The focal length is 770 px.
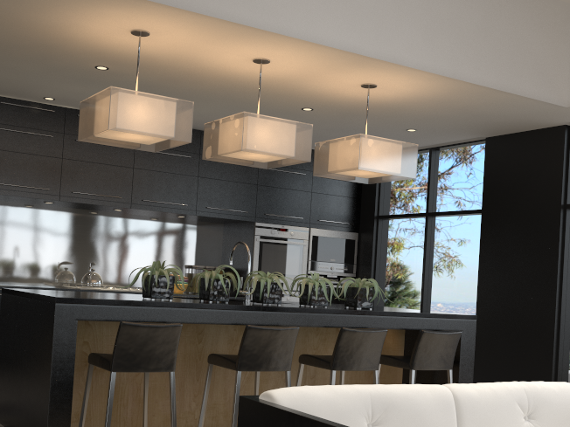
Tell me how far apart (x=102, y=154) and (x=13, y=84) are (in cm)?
120

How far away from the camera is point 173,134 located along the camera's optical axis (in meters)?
4.69

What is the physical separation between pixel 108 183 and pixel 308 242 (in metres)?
2.42

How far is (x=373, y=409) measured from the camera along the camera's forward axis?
321cm

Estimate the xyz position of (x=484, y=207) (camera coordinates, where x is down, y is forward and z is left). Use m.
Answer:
(-0.05, 7.56, -1.91)

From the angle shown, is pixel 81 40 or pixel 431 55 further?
pixel 431 55

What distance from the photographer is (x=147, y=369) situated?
13.6 feet

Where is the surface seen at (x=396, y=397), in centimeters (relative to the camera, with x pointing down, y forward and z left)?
(79, 329, -48)

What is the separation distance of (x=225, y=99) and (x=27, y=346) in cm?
303

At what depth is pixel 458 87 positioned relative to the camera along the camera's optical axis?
19.2ft

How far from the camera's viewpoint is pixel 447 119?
273 inches

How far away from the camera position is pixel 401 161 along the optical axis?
18.7ft

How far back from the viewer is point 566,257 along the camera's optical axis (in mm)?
6840

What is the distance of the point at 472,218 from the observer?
307 inches

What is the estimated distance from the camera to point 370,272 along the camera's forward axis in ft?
29.0

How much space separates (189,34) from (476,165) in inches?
154

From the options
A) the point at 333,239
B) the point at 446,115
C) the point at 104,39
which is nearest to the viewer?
the point at 104,39

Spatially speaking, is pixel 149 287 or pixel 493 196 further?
pixel 493 196

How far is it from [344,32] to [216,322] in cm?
206

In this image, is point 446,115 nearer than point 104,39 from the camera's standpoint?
No

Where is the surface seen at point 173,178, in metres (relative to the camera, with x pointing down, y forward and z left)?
(-0.35, 7.77, 1.13)

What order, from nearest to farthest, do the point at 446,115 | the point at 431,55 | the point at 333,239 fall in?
the point at 431,55, the point at 446,115, the point at 333,239

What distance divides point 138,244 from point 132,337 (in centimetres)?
427
